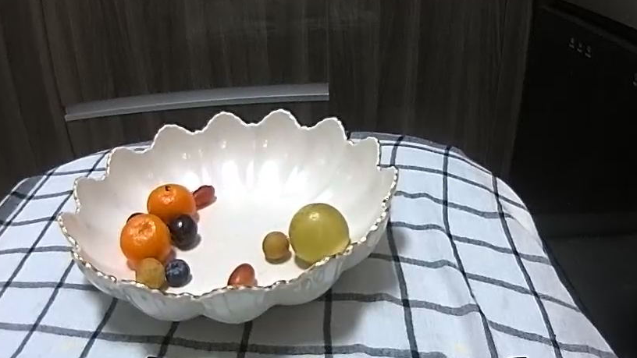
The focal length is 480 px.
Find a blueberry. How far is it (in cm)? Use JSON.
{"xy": [176, 271], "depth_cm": 36.5}
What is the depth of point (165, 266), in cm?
38.8
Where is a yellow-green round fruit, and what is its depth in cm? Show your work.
Location: (318, 232)
Opposite edges: (290, 243), (345, 220)
Span in pixels = sqrt((345 - 290)^2 + (243 - 220)^2) = 60 px
Physical span ≈ 4.6 cm
Distance from the camera = focal length * physical span / span in pixels = 480 * 4.6 / 60 = 36.8 cm
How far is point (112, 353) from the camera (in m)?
0.318
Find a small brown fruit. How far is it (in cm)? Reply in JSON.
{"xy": [275, 246], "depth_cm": 38.8}
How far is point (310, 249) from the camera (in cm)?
36.9
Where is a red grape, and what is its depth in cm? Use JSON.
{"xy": [240, 273], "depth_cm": 35.9}
